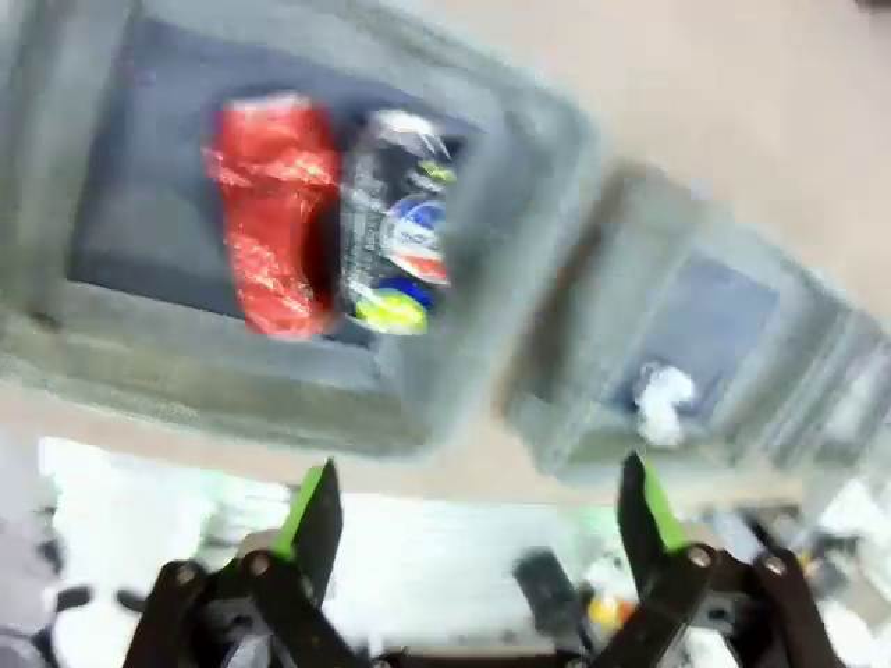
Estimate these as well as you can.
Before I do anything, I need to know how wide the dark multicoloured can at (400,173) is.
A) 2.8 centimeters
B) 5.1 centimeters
B)
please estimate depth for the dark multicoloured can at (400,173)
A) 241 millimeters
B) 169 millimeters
A)
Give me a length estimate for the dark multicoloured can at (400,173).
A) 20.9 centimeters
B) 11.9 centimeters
B)
